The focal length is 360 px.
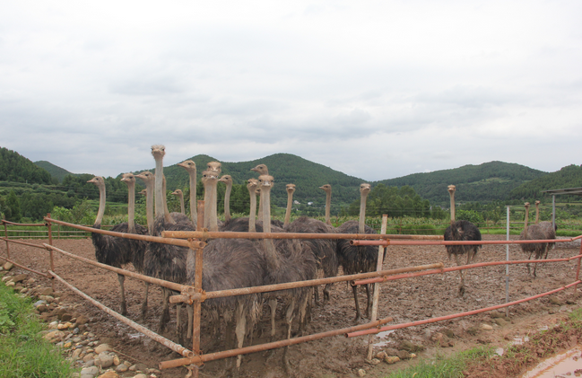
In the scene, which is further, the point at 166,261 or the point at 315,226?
the point at 315,226

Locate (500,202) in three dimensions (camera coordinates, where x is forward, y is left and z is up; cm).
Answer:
(5141, -2999, -192)

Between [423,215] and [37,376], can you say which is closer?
[37,376]

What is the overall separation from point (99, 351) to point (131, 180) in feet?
7.84

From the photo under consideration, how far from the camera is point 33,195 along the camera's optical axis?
127 ft

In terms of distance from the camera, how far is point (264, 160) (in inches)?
2425

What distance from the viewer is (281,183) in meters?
48.4

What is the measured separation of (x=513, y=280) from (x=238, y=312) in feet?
22.6

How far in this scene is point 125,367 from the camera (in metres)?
3.46

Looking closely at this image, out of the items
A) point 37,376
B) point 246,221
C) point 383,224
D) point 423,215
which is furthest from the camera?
point 423,215

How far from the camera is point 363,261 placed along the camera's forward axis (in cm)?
514

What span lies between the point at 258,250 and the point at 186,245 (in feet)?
4.49

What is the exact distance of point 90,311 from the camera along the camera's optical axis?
5.04 metres

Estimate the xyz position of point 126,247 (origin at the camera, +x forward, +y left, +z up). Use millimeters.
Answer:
(5480, 2501, -888)

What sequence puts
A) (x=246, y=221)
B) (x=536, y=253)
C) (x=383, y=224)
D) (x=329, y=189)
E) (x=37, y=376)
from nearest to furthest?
(x=37, y=376) → (x=383, y=224) → (x=246, y=221) → (x=329, y=189) → (x=536, y=253)

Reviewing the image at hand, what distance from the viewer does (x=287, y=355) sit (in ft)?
12.3

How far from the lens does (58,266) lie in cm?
817

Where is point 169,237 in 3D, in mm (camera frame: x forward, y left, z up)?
(2762, 936, -372)

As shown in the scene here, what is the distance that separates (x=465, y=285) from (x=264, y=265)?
523 centimetres

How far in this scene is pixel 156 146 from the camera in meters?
4.88

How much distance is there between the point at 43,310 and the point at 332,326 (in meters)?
3.96

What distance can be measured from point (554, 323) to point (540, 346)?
3.78 ft

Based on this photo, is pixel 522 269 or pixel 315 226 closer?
pixel 315 226
